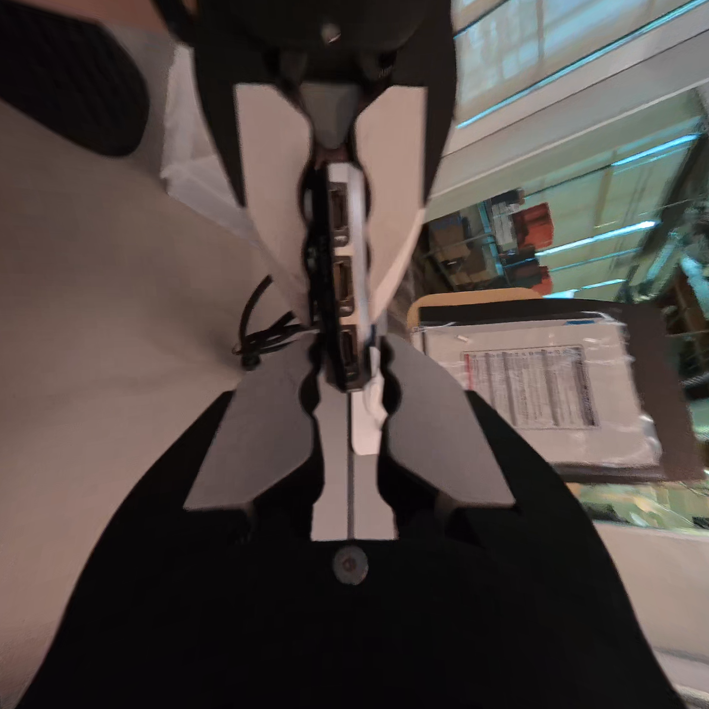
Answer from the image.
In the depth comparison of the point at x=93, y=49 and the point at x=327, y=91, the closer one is the point at x=327, y=91.
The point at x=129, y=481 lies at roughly 26 cm from the camera.
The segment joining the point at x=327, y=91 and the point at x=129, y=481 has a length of 31 cm.
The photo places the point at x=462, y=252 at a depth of 373 cm.
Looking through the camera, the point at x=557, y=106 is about 266 cm away.
